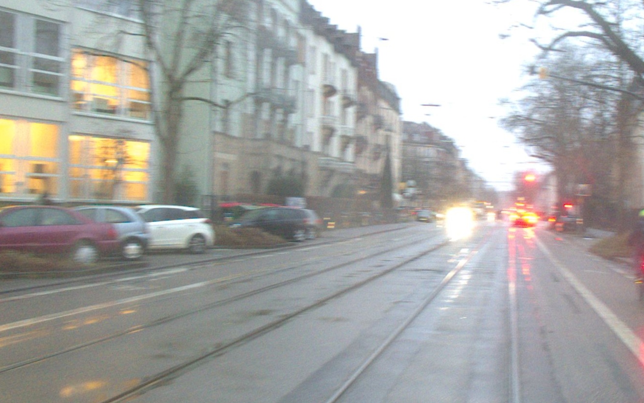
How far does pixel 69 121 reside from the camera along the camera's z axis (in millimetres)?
31297

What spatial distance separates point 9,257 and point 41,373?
32.3 feet

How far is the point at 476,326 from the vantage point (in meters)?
10.3

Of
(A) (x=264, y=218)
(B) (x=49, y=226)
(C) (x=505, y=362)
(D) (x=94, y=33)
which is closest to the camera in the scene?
(C) (x=505, y=362)

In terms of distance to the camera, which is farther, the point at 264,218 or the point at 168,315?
the point at 264,218

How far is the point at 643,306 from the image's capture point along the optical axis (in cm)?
1344

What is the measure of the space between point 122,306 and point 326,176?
6052cm

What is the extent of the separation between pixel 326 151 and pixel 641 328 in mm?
61854

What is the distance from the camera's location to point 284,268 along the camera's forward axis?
19.6 meters

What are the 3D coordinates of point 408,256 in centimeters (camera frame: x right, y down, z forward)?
(281, 169, 2534)

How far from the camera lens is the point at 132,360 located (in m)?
7.61

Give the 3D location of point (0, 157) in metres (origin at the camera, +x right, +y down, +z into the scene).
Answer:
(-11.63, -1.53, 29.26)

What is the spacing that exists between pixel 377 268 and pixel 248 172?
31.2 m

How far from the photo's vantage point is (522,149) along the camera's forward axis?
251ft

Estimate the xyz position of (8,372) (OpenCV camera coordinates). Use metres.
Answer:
(-2.74, 1.42, 7.07)

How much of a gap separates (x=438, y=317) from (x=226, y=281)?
611 centimetres

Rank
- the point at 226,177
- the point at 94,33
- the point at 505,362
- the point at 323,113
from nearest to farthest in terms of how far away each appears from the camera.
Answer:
1. the point at 505,362
2. the point at 94,33
3. the point at 226,177
4. the point at 323,113

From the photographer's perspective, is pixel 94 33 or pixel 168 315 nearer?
pixel 168 315

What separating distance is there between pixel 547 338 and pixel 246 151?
1651 inches

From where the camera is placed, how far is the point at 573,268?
72.9ft

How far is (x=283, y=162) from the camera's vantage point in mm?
52765

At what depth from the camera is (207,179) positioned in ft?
149
